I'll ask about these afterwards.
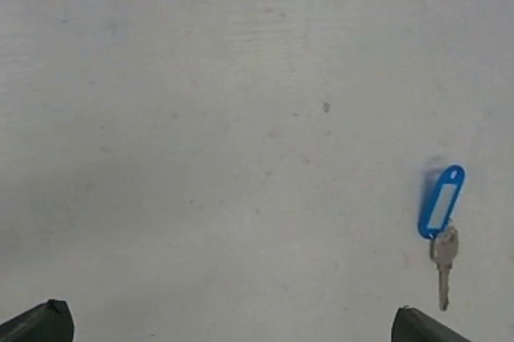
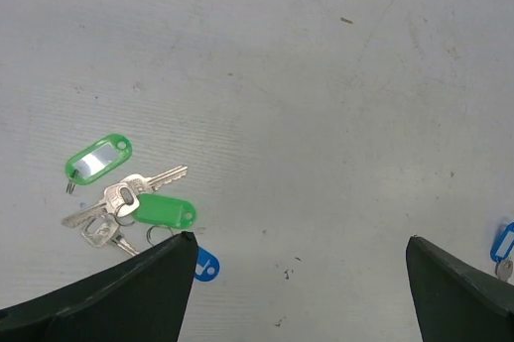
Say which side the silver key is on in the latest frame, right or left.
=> Left
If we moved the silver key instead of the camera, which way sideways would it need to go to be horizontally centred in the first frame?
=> Left
